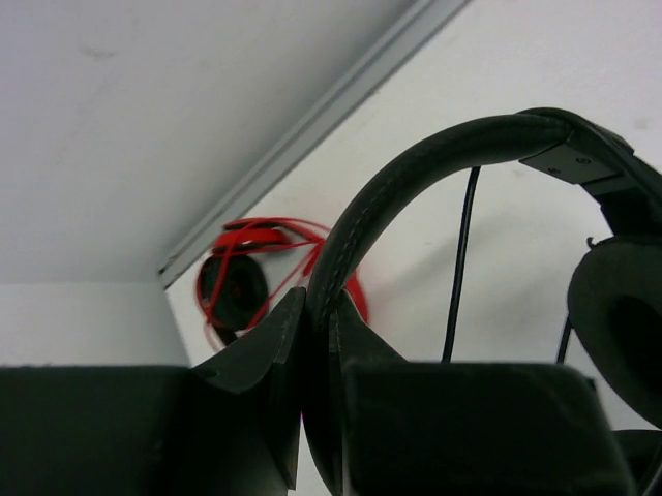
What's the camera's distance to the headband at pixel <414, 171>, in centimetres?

Close to 11.7 centimetres.

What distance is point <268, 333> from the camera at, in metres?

Point <268, 333> sits about 0.100 metres away.

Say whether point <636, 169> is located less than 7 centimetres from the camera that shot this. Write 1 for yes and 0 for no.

0

